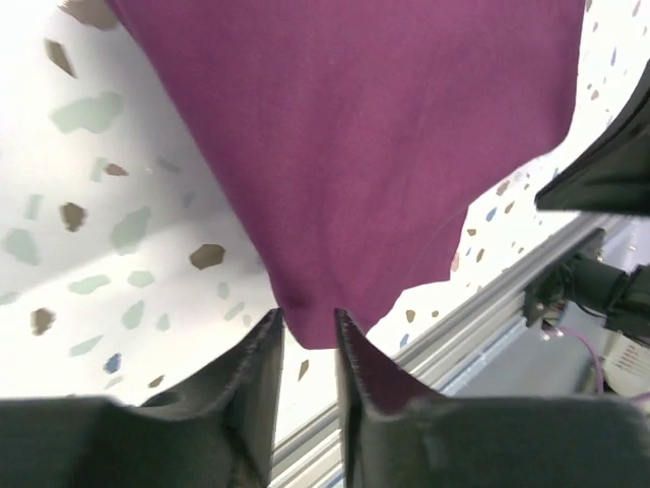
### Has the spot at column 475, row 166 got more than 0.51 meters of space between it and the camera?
no

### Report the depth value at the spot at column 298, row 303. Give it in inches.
6.7 inches.

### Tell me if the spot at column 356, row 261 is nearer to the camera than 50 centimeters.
yes

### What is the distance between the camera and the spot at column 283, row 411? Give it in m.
It's about 0.291 meters away.

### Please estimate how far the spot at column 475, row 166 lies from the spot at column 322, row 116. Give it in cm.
Close to 12.8 centimeters.

